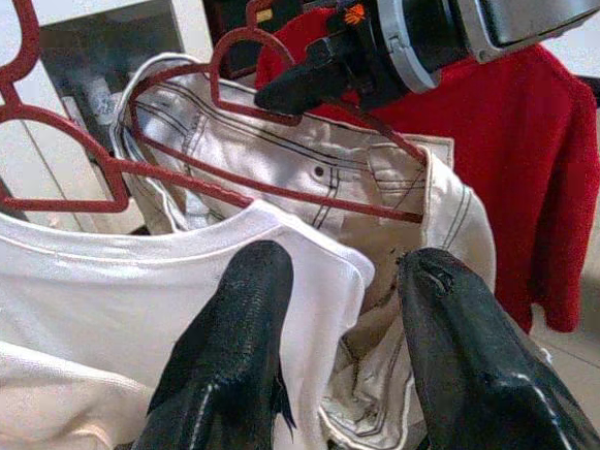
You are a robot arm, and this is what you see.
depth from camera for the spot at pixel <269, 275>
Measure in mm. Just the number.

83

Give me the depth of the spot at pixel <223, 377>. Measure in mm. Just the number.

60

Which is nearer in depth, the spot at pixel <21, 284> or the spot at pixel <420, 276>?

spot at pixel <420, 276>

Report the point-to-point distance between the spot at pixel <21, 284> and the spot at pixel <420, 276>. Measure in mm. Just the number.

259

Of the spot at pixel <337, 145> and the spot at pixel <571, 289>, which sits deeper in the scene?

spot at pixel <571, 289>

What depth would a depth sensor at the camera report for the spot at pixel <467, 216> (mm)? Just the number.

268

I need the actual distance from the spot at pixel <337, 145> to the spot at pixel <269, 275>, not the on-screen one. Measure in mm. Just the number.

248

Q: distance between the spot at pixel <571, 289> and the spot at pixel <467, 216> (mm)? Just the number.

275

